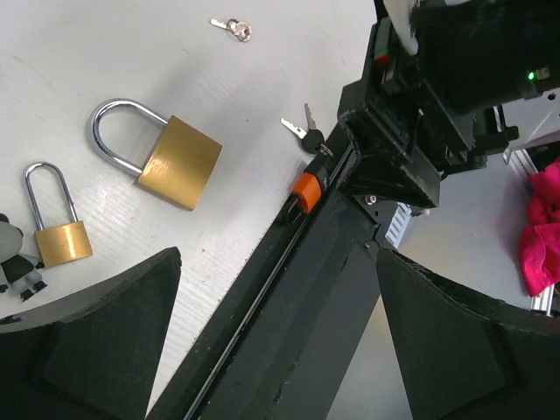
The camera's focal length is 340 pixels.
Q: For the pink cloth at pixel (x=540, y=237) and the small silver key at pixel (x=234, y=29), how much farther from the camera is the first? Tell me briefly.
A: I'd say 0.280 m.
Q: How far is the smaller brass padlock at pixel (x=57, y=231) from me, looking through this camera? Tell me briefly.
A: About 0.230 m.
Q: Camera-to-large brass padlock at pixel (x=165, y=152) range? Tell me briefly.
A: Around 0.274 m.
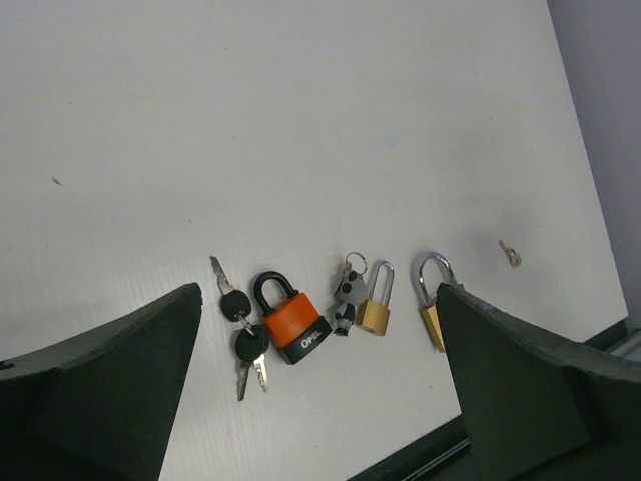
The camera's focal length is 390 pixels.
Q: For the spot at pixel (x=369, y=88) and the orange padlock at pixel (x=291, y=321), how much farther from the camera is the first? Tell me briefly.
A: I'd say 0.121 m.
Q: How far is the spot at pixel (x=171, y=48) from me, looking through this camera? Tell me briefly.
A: About 0.314 m.
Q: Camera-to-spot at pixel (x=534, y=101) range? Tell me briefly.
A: Around 0.624 m.
